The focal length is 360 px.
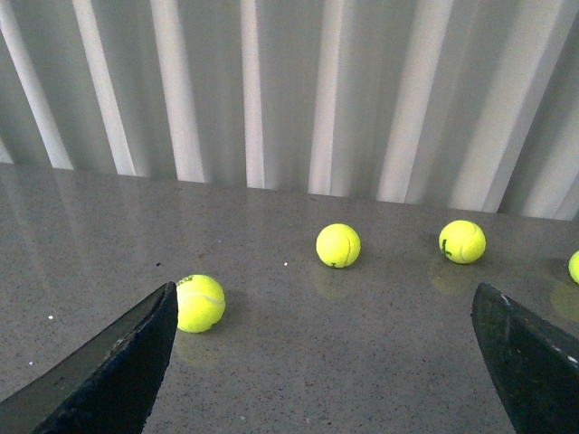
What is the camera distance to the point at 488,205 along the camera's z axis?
728 millimetres

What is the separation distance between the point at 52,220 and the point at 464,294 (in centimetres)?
68.8

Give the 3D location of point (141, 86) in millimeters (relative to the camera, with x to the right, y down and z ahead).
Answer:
(-297, -274, 723)

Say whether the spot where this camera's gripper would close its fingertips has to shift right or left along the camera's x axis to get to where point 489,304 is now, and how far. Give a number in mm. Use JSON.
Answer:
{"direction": "right", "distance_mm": 43}

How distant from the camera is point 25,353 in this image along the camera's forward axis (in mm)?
395

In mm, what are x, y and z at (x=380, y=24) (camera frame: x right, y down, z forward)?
(153, -332, 602)

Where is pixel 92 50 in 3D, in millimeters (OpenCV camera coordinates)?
(-364, -319, 662)

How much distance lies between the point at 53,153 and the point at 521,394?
0.968 metres

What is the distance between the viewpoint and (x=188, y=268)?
0.536 metres

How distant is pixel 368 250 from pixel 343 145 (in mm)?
228

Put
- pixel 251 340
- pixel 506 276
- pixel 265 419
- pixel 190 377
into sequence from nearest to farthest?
pixel 265 419, pixel 190 377, pixel 251 340, pixel 506 276

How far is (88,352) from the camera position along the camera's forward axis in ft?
0.233

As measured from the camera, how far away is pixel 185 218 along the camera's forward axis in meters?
0.656

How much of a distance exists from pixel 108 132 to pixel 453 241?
70.9 centimetres

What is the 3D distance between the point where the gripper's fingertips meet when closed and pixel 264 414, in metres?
0.302

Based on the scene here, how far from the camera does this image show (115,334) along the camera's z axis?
76mm

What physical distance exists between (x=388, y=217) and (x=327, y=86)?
27.2 cm

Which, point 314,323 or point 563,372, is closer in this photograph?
point 563,372

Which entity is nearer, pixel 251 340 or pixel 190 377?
pixel 190 377

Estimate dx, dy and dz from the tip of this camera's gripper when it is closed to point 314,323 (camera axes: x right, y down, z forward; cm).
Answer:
(2.3, 10.7, 35.6)

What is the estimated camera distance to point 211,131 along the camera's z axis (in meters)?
0.742

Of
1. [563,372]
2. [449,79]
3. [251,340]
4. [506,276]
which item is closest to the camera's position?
[563,372]

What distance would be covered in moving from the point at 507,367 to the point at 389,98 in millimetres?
649

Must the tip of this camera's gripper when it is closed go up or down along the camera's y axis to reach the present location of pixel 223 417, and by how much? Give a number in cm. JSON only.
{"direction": "down", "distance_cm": 16.7}

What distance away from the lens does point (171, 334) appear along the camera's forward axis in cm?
9.5

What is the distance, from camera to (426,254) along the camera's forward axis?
0.602m
